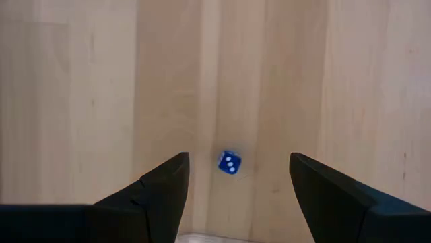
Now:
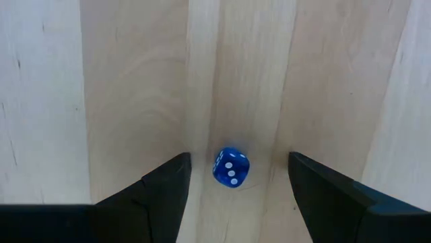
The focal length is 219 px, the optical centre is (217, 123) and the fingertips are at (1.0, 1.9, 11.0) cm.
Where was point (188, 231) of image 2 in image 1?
[201, 207]
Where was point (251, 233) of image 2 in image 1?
[247, 210]
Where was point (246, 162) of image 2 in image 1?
[239, 157]
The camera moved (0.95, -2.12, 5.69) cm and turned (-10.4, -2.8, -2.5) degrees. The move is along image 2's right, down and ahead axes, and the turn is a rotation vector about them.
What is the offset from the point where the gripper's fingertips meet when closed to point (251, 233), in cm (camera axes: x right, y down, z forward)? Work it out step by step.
In image 1: (247, 210)
Lens distortion: small
With the camera's turn undone = (247, 210) rotated by (10.4, 2.8, 2.5) degrees = (253, 168)
Disparity in y = 168 - 233 = -65 px
Pixels from centre = 168 - 123 = 45 px
Depth = (focal length · move down - pixels from centre · move ahead) / disparity = (219 · (-2.12) - 45 · 5.69) / (-65) = (-464.28 - 256.05) / (-65) = -720.33 / (-65) = 11.1 cm
Right of the camera = (x - centre x) · depth / focal length = (251 - 217) · 11.1 / 219 = 1.7 cm
Down from the camera = (y - centre y) · depth / focal length = (233 - 123) · 11.1 / 219 = 5.6 cm
From the fingertips = (right, down, depth) - fingertips = (1.7, 5.6, 11.1) - (1.0, 1.9, 11.0) = (0.7, 3.7, 0.1) cm
Would closing now pinch that exact spot? no
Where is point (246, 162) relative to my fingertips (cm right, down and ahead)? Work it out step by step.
In image 1: (239, 157)
Lens distortion: small
With the camera's turn undone = (239, 157) rotated by (10.4, 2.8, 2.5) degrees = (249, 118)
Disparity in y = 118 - 162 = -44 px
Pixels from centre = 118 - 123 = -5 px
Depth = (focal length · move down - pixels from centre · move ahead) / disparity = (219 · (-2.12) - (-5) · 5.69) / (-44) = (-464.28 - (-28.45)) / (-44) = -435.83 / (-44) = 9.9 cm
Right of the camera = (x - centre x) · depth / focal length = (246 - 217) · 9.9 / 219 = 1.3 cm
Down from the camera = (y - centre y) · depth / focal length = (162 - 123) · 9.9 / 219 = 1.8 cm
From the fingertips = (right, down, depth) - fingertips = (1.3, 1.8, 9.9) - (1.0, 1.9, 11.0) = (0.3, -0.1, -1.1) cm
Would closing now pinch that exact spot? yes
